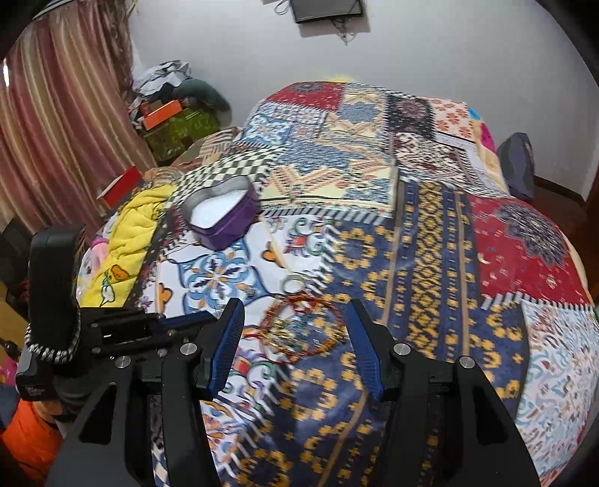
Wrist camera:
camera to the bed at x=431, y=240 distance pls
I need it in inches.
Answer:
The bed at x=431, y=240 sits about 7.9 inches away.
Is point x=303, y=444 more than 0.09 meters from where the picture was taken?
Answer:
Yes
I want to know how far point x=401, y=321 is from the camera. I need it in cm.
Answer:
That's 16.7 centimeters.
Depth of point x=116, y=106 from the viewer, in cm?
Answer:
I'd estimate 116.7 centimeters.
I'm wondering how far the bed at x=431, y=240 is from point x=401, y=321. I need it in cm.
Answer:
Straight line: 9.0 centimeters.
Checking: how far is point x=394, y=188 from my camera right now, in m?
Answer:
It's about 0.231 meters away.
